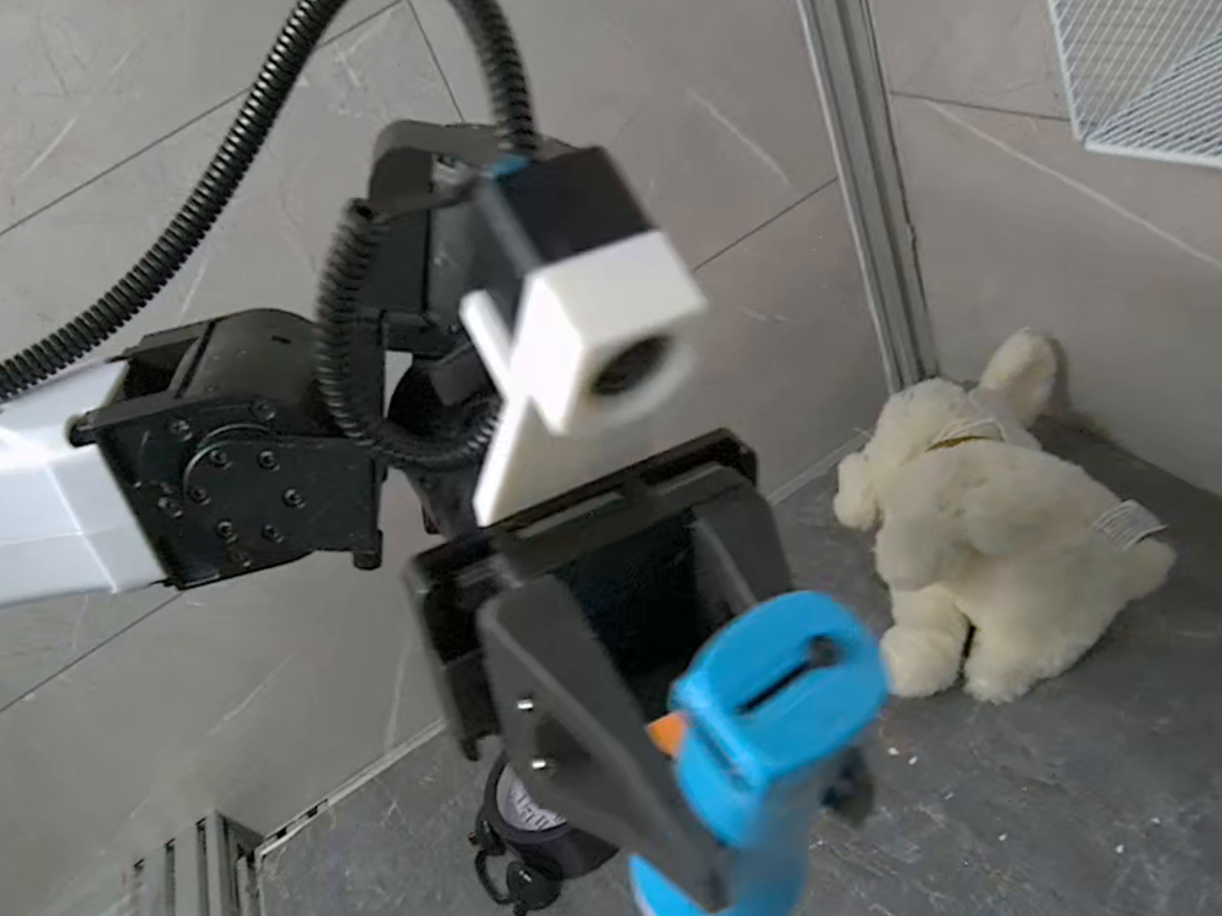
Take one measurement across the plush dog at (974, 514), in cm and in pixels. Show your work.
Actual size ≈ 20.7 cm
Endpoints: (904, 390), (1062, 670)
Apparent size = sqrt((1062 - 904)^2 + (670 - 390)^2) = 322 px
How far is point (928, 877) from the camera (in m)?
0.53
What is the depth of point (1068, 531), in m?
0.54
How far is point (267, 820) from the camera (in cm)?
85.5
